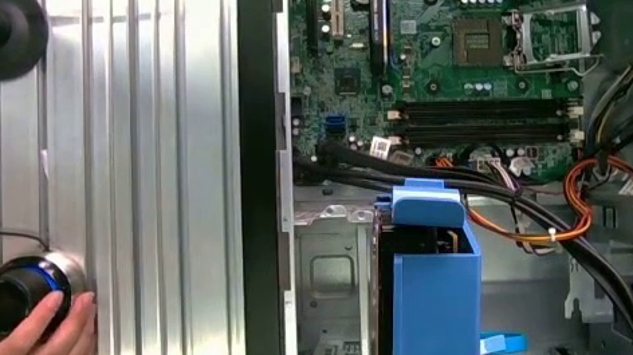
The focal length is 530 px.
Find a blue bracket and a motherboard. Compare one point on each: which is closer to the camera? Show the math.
Blue bracket: pixel (437, 287), depth ≈ 11.4 cm
Motherboard: pixel (440, 47), depth ≈ 44.4 cm
Compare the depths: 11.4 < 44.4
Closer: blue bracket
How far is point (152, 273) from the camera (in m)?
0.450
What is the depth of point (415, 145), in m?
0.436
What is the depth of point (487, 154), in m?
0.429
